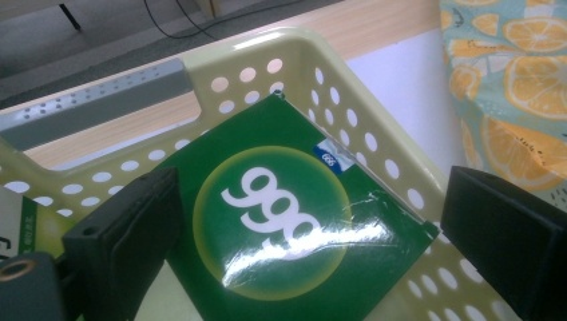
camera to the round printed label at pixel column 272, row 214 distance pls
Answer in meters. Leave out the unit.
0.100
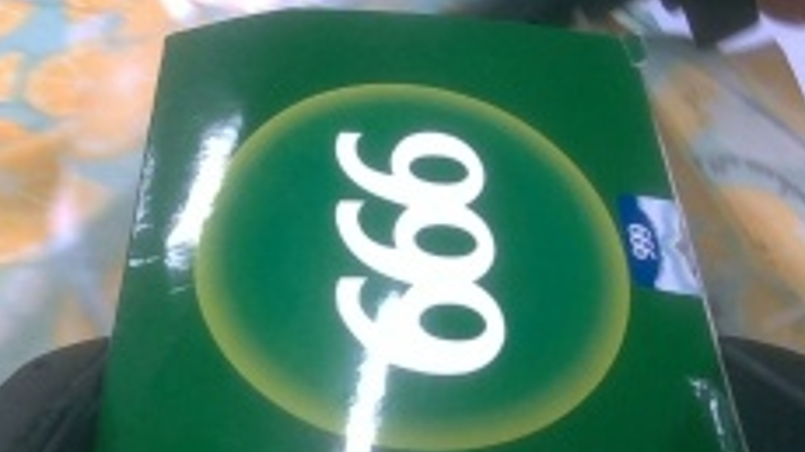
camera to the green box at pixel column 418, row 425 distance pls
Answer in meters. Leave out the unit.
0.073
